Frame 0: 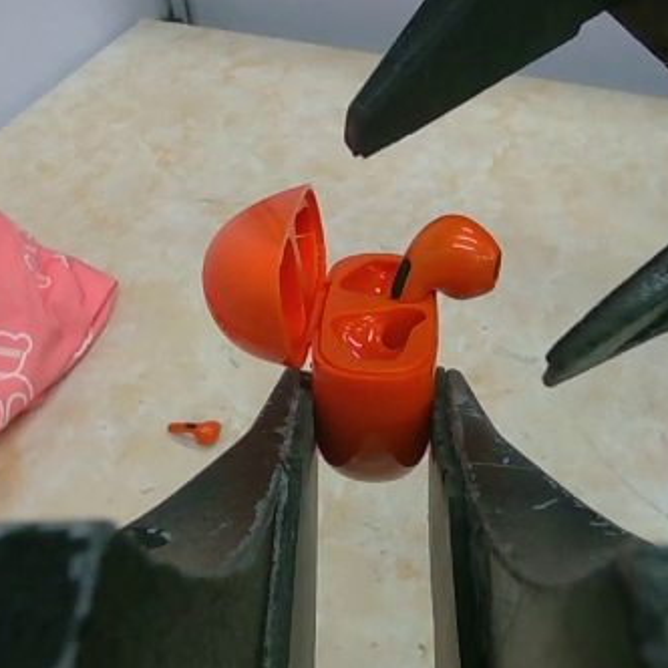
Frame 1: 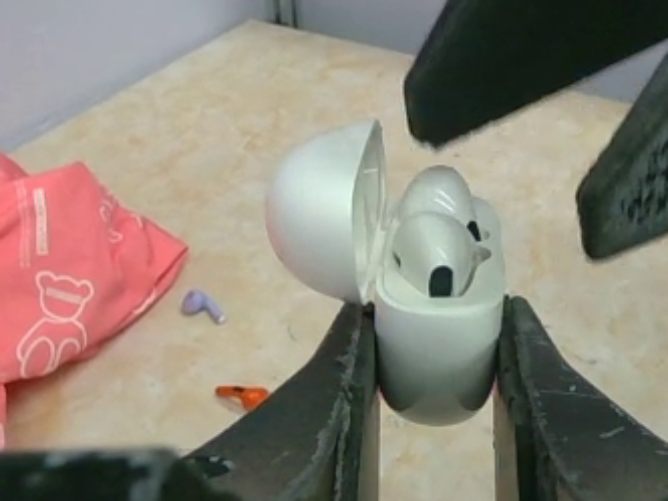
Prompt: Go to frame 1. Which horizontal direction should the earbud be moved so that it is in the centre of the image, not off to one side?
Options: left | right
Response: left

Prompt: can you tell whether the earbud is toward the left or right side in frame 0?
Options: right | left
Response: right

